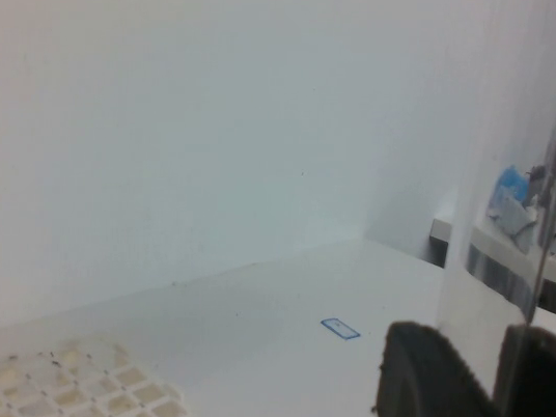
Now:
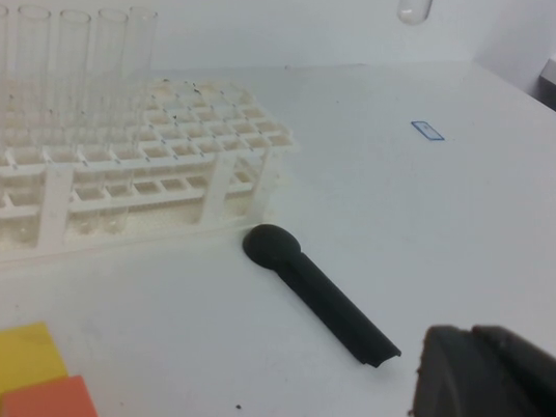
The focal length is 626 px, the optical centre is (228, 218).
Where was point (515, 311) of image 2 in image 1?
out of view
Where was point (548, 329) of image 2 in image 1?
out of view
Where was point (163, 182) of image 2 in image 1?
out of view
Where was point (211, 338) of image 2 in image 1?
out of view
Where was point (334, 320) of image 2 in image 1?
out of view
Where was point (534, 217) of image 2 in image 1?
hidden
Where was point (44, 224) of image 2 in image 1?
out of view
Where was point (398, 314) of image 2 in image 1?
out of view
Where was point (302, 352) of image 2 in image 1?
out of view
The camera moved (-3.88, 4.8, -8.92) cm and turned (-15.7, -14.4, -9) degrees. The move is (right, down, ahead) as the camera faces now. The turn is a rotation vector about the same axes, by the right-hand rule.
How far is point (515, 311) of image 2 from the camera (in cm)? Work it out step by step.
Same point in image 1: out of view, so can't triangulate
Estimated depth ≈ 45.8 cm
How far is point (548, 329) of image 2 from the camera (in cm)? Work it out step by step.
Same point in image 1: out of view, so can't triangulate
Estimated depth ≈ 45.0 cm
